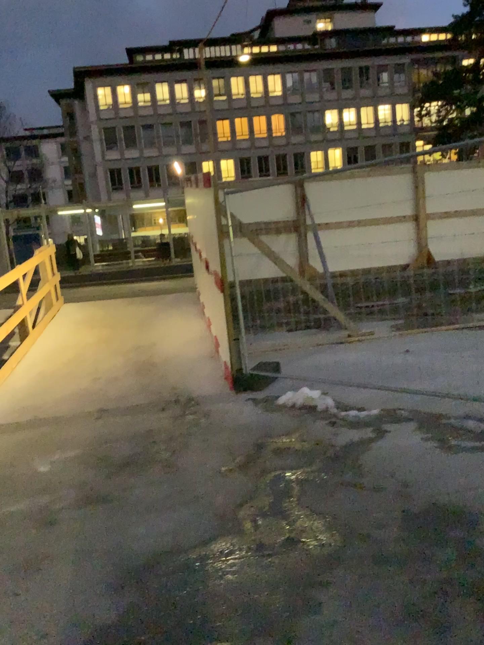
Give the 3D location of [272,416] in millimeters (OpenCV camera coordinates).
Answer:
(264, 845, 4492)

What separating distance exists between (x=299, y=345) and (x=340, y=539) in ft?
8.24

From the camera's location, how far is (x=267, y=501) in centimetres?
306

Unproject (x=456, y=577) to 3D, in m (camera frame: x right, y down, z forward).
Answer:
(0.90, 1.09, 2.22)

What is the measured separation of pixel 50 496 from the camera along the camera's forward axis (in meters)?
3.38

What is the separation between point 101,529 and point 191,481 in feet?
2.24

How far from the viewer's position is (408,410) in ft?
13.9

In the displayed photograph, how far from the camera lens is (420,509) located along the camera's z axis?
2.79 metres

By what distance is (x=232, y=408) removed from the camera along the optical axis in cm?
475

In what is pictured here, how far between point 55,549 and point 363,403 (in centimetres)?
268

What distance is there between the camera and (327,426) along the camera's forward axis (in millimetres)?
4133

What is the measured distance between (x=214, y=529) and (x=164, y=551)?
0.30m

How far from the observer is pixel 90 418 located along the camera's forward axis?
4.85m

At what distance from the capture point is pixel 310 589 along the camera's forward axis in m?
2.26

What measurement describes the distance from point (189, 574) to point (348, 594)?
73cm

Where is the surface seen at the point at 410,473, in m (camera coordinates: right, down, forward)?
(1.02, 0.95, 3.19)

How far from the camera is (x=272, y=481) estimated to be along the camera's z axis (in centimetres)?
331
